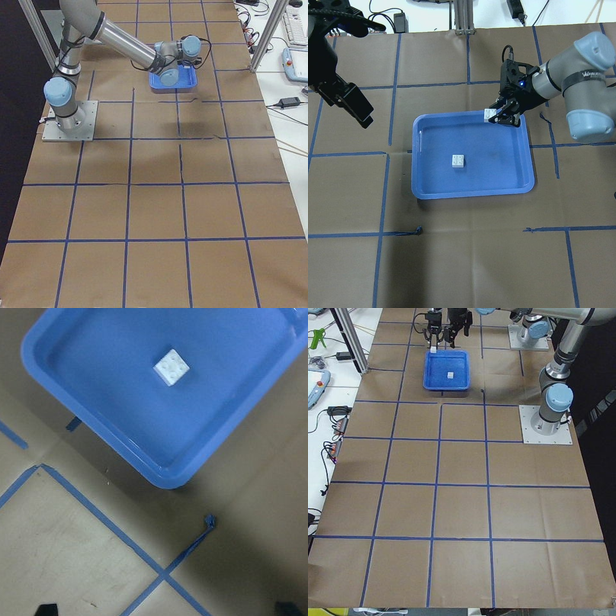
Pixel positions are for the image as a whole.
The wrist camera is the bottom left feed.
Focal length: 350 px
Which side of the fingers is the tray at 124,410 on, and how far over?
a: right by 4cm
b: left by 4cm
b
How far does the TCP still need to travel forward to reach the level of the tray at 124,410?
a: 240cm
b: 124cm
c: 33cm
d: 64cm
c
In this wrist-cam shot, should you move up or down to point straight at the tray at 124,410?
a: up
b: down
a
